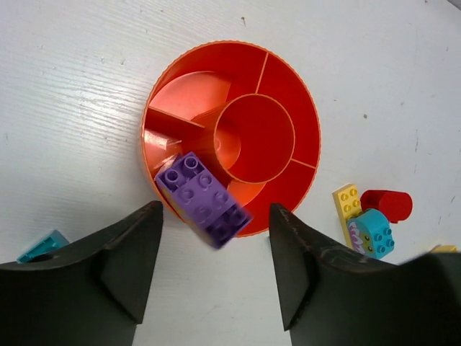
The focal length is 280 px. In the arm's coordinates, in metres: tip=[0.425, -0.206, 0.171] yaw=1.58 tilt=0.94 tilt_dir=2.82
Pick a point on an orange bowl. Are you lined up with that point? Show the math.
Orange bowl: pixel (229, 104)
Where the gripper would land if it went straight down: (202, 203)
Error right in the picture ≈ 0.023 m
Error up in the picture ≈ 0.063 m
Picture right, in the arm's axes = (cos(yaw), sin(yaw)) = (cos(1.58), sin(1.58)) = (-0.009, 1.000)
Picture up, in the arm's axes = (-sin(yaw), cos(yaw)) = (-1.000, -0.009)
Move = error right × picture right + error up × picture up = 0.023 × (-0.009, 1.000) + 0.063 × (-1.000, -0.009) = (-0.063, 0.022) m
Goal = tip + move = (0.425, -0.206) + (-0.063, 0.022) = (0.362, -0.184) m
Length of the move = √((-0.063)² + 0.022²) = 0.067 m
Lined up (within 0.02 m)? 0.067 ≥ 0.02, so no
